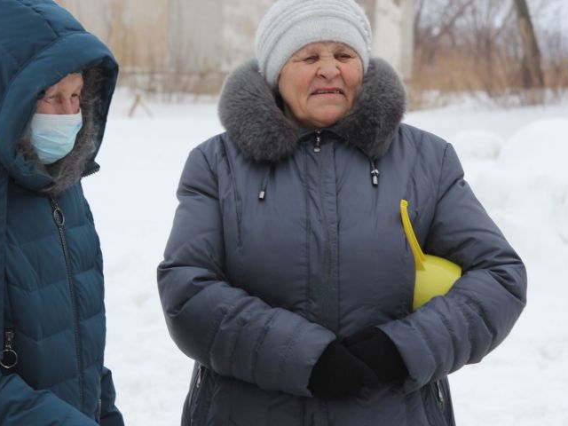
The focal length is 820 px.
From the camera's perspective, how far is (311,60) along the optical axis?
240cm

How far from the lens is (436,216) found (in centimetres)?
232

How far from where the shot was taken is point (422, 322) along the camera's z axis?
83.2 inches

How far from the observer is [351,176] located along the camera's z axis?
7.51 feet

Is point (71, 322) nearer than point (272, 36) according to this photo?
Yes

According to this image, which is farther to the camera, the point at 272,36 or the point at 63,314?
the point at 272,36

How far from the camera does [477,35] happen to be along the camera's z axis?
831 inches

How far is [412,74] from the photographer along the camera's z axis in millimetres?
17622

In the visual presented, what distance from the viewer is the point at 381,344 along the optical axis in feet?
6.86

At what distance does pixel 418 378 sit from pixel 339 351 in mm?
211

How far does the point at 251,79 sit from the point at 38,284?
0.87m

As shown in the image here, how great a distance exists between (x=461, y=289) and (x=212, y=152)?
808mm

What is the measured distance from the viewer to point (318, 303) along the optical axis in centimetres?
219

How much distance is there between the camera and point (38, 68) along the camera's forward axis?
188 centimetres

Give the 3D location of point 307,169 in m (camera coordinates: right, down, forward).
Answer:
(0.07, -0.12, 2.30)

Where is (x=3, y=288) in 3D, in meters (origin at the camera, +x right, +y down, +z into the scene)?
(-0.64, 0.17, 1.87)

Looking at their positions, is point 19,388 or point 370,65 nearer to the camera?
point 19,388

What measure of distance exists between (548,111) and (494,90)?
5.90 feet

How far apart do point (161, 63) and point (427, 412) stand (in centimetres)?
1412

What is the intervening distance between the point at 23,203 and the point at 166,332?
10.4ft

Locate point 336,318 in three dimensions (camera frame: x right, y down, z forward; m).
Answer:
(0.14, 0.28, 2.19)
